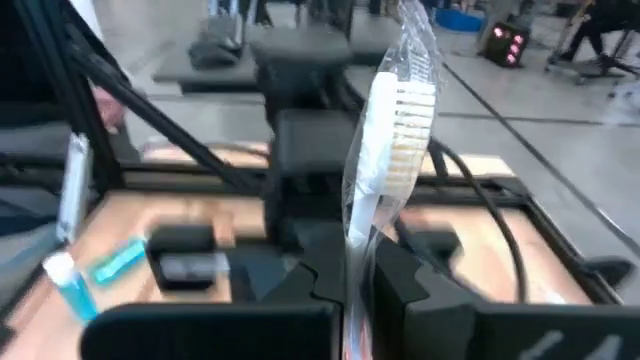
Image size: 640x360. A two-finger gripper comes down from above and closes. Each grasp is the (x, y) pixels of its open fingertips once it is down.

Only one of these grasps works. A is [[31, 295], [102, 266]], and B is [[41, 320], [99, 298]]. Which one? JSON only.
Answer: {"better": "A", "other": "misses"}

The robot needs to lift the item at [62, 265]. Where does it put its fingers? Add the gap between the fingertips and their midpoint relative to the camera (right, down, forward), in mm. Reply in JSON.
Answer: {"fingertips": [[43, 296], [93, 269]], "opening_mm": 45, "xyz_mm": [-262, 106, 336]}

